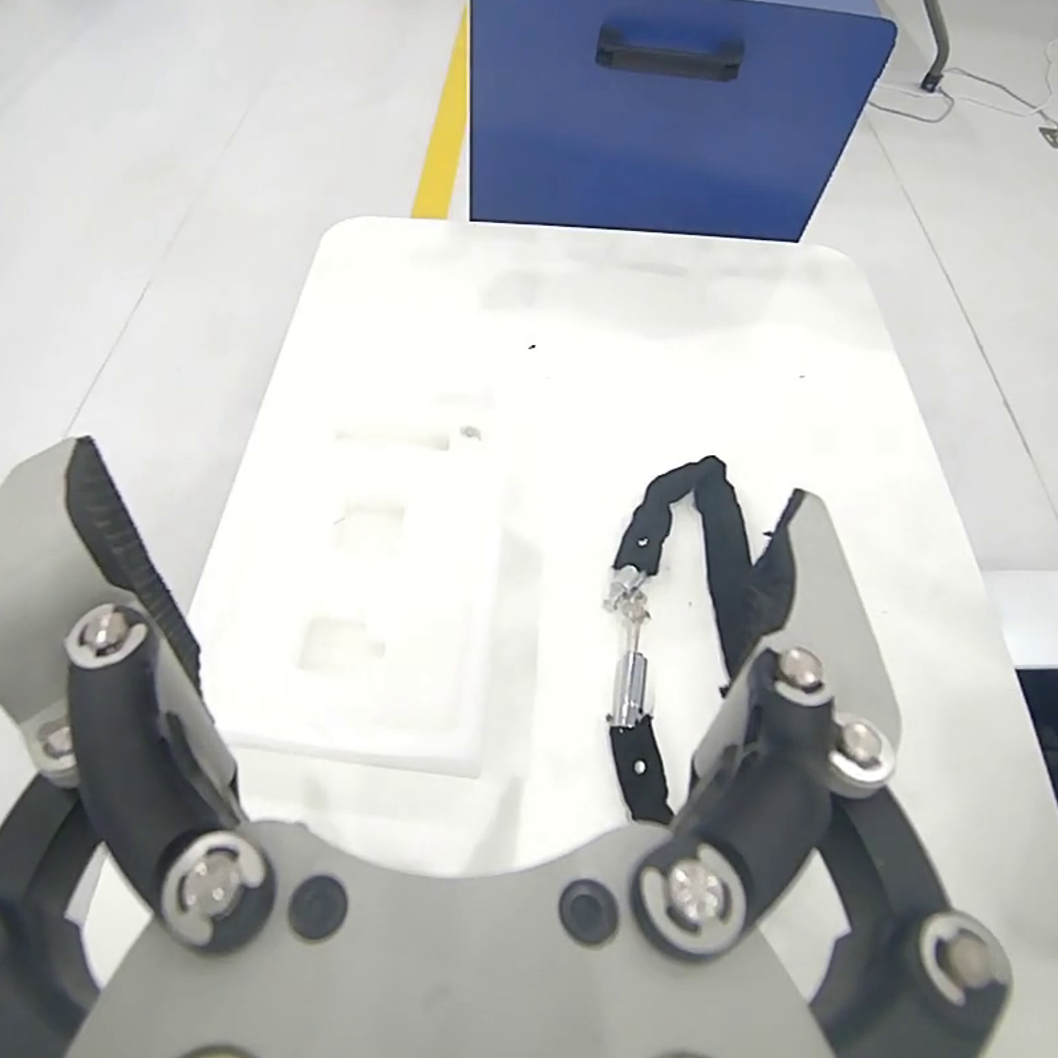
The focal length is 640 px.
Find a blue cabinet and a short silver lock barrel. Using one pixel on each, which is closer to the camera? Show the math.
Blue cabinet: pixel (667, 108), depth ≈ 65.9 cm
Short silver lock barrel: pixel (627, 681), depth ≈ 43.0 cm
Compare the depths: 43.0 < 65.9
Closer: short silver lock barrel
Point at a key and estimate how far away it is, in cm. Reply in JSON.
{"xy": [627, 598], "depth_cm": 47.0}
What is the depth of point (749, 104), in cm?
63.8
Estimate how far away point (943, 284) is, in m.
1.573
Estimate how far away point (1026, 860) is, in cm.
36.3
